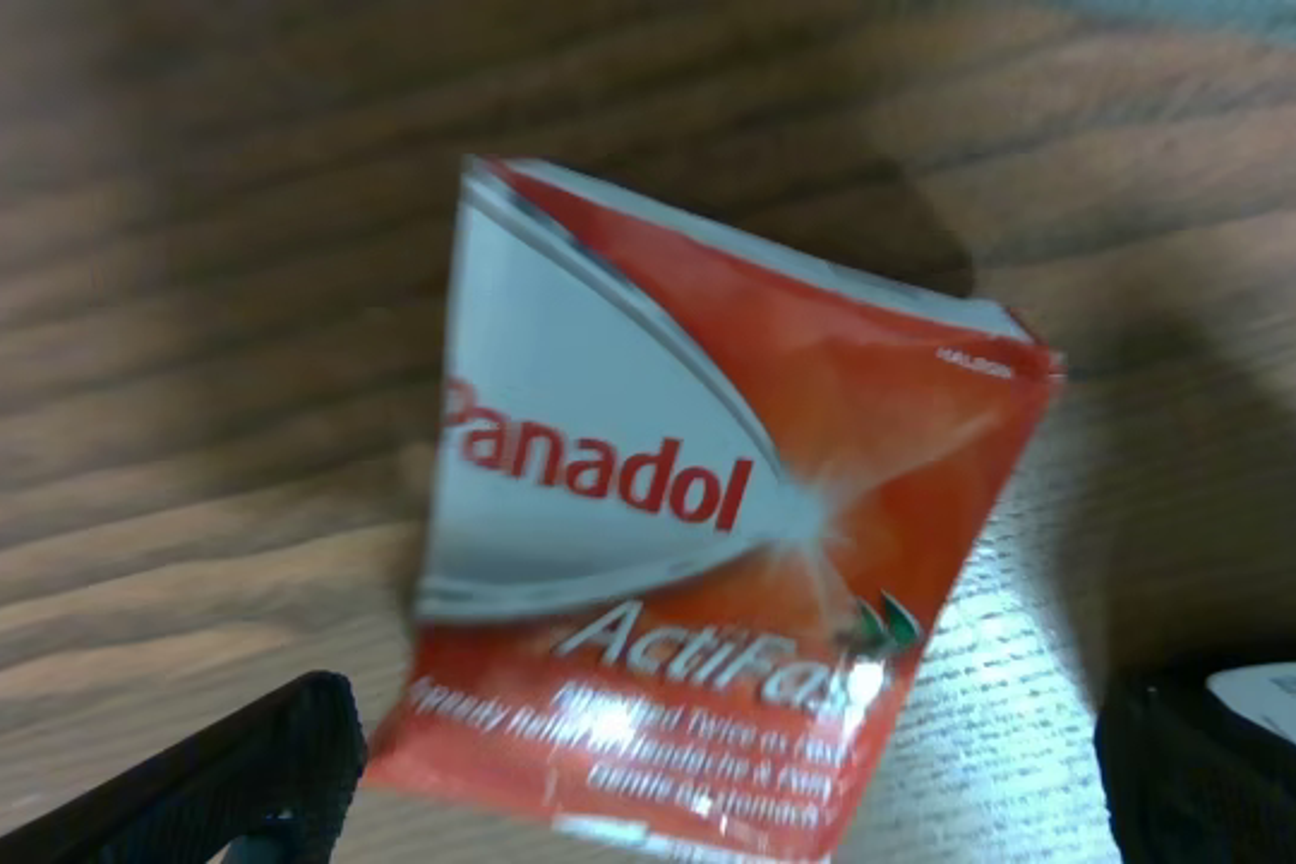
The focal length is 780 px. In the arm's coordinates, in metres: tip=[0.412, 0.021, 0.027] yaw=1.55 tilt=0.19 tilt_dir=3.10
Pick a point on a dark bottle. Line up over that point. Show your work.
Dark bottle: pixel (1287, 752)
Spot straight below the gripper: (702, 707)
Offset right in the image ≈ 0.053 m
Offset up in the image ≈ 0.011 m (measured in the arm's xy plane; from this camera angle, the point appears below the landing spot)
Image right, in the arm's axes = (cos(yaw), sin(yaw)) = (cos(1.55), sin(1.55)) = (0.021, 1.000)
Image up, in the arm's axes = (-sin(yaw), cos(yaw)) = (-1.000, 0.021)
Move = offset right · image right + offset up · image up = 0.053 · (0.021, 1.000) + 0.011 · (-1.000, 0.021) = (-0.010, 0.053) m
New position = tip + move = (0.412, 0.021) + (-0.010, 0.053) = (0.402, 0.074) m
Distance to move = √((-0.010)² + 0.053²) = 0.054 m
Lined up before moving (within 0.02 m)? 0.054 ≥ 0.02, so no
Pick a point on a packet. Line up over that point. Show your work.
Packet: pixel (738, 416)
Spot straight below the gripper: (702, 707)
Offset right in the image ≈ 0.004 m
Offset up in the image ≈ 0.036 m
Image right, in the arm's axes = (cos(yaw), sin(yaw)) = (cos(1.55), sin(1.55)) = (0.021, 1.000)
Image up, in the arm's axes = (-sin(yaw), cos(yaw)) = (-1.000, 0.021)
Move = offset right · image right + offset up · image up = 0.004 · (0.021, 1.000) + 0.036 · (-1.000, 0.021) = (-0.036, 0.005) m
New position = tip + move = (0.412, 0.021) + (-0.036, 0.005) = (0.376, 0.026) m
Distance to move = √((-0.036)² + 0.005²) = 0.036 m
Lined up before moving (within 0.02 m)? 0.036 ≥ 0.02, so no
